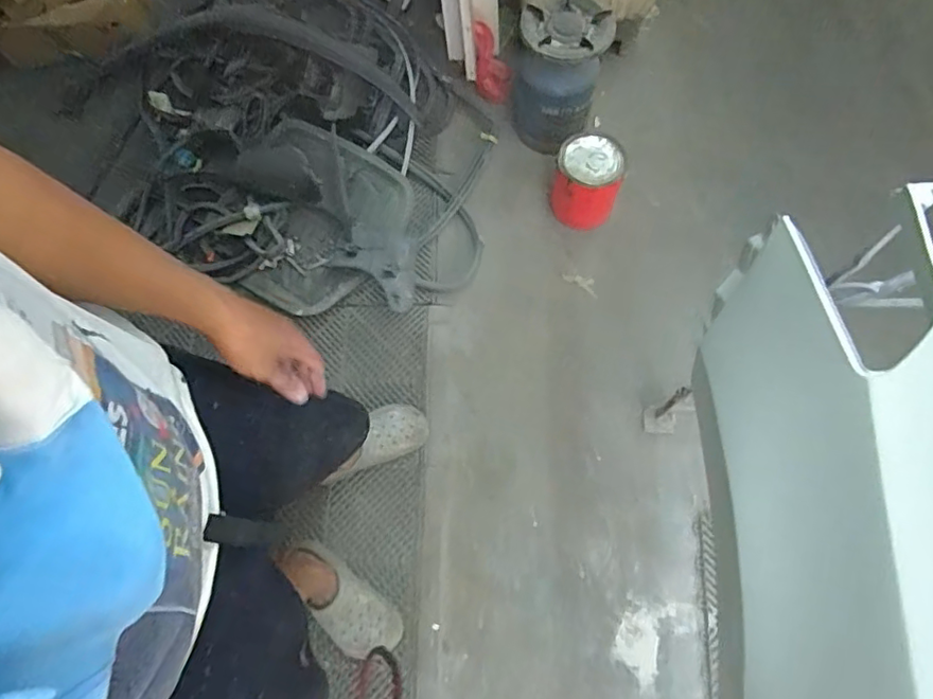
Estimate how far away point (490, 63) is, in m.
1.681
